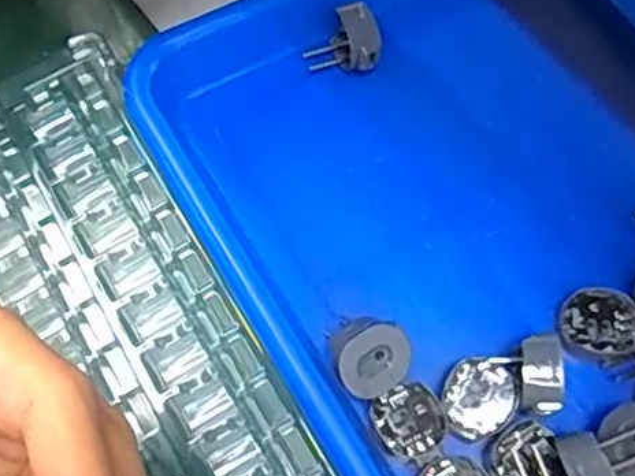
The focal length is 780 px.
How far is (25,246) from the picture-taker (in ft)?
1.01

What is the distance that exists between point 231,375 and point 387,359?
5.8 centimetres

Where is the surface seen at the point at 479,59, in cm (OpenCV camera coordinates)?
(7.3, -8.1, 35.9)

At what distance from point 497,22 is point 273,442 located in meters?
0.21

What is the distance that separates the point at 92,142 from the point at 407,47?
0.14 meters

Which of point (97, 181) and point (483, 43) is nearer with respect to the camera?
point (97, 181)

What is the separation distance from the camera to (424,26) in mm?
360

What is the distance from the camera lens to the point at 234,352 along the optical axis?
0.964 ft

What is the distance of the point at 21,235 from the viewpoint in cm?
30.8

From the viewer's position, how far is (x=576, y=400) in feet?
0.98

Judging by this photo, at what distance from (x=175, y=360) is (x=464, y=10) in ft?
0.68

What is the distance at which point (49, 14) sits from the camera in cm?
36.6

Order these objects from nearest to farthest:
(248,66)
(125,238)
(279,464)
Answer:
1. (279,464)
2. (125,238)
3. (248,66)

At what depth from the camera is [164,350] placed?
289mm

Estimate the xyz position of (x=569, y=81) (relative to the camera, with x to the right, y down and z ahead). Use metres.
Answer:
(0.112, -0.070, 0.358)

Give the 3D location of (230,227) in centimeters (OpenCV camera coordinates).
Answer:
(-3.6, -0.4, 32.1)

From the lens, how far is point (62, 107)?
323 mm

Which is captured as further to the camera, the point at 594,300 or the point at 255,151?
the point at 255,151

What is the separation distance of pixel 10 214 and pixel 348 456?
0.538ft

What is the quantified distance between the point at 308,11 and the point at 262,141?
62mm

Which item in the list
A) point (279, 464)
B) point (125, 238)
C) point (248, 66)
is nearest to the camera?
point (279, 464)

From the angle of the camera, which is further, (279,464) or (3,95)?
(3,95)

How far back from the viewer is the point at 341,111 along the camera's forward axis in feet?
1.13
